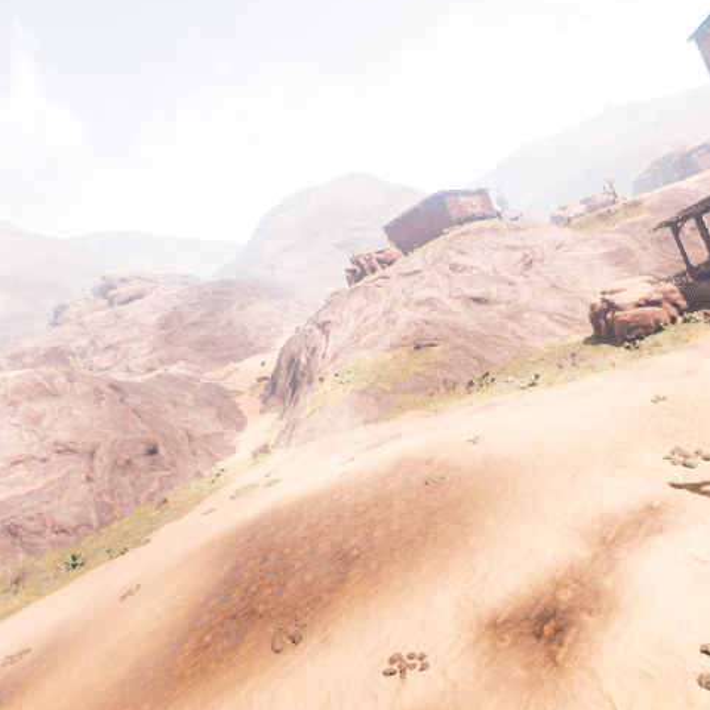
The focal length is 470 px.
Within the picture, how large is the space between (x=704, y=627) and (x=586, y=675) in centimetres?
119

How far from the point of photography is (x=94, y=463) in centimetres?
2399

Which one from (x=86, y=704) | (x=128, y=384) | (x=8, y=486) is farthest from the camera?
(x=128, y=384)

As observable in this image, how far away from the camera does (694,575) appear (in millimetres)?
5305

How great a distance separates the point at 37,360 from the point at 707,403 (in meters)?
65.0

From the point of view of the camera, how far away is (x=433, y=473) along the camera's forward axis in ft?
40.2

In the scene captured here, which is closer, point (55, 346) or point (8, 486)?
point (8, 486)

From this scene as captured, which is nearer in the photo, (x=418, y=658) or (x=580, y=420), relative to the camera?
(x=418, y=658)

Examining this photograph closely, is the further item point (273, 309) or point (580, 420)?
point (273, 309)

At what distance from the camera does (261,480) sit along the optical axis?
19.8 meters

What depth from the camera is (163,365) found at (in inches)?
2126

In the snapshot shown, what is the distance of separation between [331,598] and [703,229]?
21.6 metres

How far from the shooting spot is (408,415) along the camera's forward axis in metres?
19.8

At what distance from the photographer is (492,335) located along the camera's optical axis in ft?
80.2

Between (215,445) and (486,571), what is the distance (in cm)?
2355

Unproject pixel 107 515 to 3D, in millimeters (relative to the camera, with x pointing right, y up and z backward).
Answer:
(-11298, -7256, -21962)

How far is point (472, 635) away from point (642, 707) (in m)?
2.08

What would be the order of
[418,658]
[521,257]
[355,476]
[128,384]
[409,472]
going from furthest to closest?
[128,384], [521,257], [355,476], [409,472], [418,658]

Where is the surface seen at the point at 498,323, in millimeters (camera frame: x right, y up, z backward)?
(7611, 1696, -25088)

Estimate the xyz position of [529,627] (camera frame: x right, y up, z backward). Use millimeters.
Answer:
(1995, -3100, -5560)

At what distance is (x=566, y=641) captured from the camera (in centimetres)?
510

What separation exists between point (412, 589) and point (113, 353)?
188ft

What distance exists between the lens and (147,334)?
189 feet
